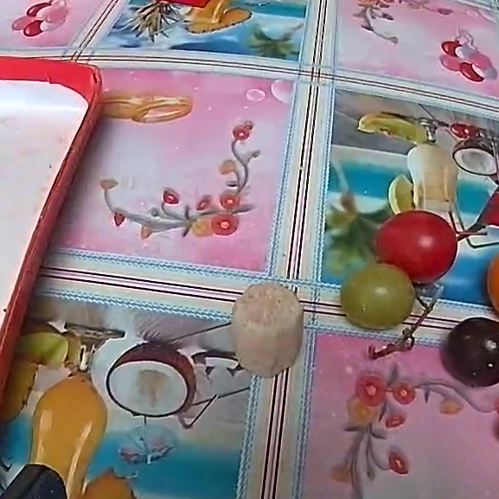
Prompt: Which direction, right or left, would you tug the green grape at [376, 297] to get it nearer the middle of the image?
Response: left

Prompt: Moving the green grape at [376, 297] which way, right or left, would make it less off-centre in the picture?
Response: left

